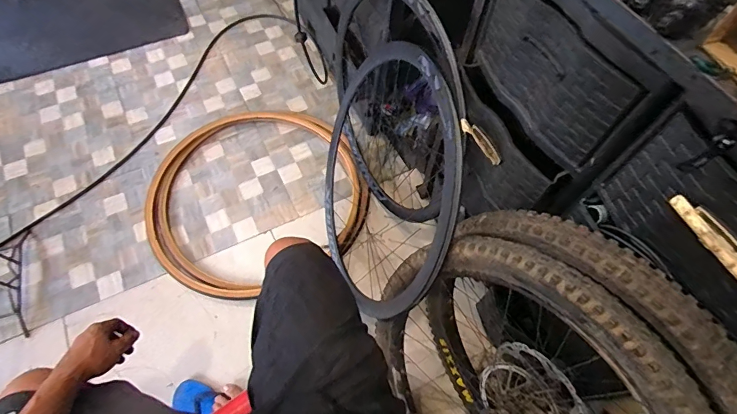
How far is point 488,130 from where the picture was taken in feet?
2.58

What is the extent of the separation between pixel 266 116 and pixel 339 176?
1.166ft

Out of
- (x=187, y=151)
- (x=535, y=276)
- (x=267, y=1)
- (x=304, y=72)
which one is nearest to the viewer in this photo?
(x=535, y=276)

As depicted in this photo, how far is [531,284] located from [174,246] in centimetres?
103.2

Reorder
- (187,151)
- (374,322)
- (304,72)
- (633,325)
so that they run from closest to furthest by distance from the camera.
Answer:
(633,325) < (374,322) < (187,151) < (304,72)

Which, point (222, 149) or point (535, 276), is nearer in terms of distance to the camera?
point (535, 276)

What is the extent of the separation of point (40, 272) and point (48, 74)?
782 millimetres

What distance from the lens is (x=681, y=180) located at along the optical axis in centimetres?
51.3

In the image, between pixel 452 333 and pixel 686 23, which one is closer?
pixel 686 23

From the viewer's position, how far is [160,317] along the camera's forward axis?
114.0cm

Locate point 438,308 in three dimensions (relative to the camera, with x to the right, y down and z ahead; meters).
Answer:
(0.171, 0.248, 1.004)

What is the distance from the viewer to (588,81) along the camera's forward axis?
0.58 metres

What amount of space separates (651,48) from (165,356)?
1.20 meters

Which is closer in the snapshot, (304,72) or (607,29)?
(607,29)

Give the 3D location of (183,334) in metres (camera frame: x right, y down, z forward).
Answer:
(-0.498, 0.343, 1.119)

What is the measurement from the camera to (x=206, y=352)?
1101mm

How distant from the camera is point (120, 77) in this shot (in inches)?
60.30

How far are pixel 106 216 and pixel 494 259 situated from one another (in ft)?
3.84

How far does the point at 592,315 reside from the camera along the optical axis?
0.56 meters

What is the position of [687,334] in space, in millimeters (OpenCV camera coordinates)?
(395, 158, 507)

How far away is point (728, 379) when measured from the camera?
48.6 cm

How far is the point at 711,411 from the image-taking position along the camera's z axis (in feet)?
1.64

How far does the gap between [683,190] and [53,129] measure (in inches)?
68.23
